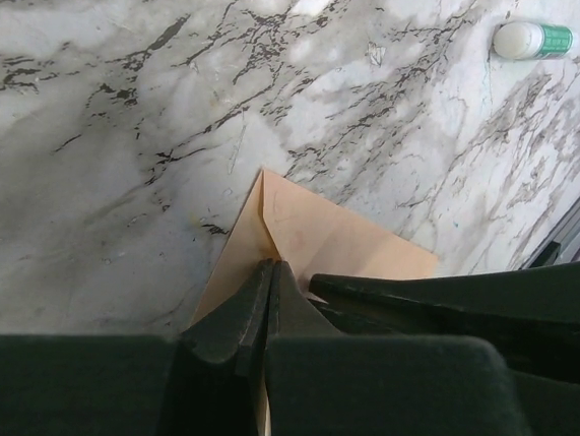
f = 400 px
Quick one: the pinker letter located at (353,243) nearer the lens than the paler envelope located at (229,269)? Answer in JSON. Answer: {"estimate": false}
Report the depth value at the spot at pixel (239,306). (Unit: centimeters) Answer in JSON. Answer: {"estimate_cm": 10}
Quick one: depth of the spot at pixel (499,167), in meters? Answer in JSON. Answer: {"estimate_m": 0.28}
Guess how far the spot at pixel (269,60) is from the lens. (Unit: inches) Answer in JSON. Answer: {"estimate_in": 5}
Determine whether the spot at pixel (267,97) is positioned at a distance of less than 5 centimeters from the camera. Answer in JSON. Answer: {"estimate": false}
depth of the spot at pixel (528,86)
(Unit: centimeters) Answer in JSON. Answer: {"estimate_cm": 27}
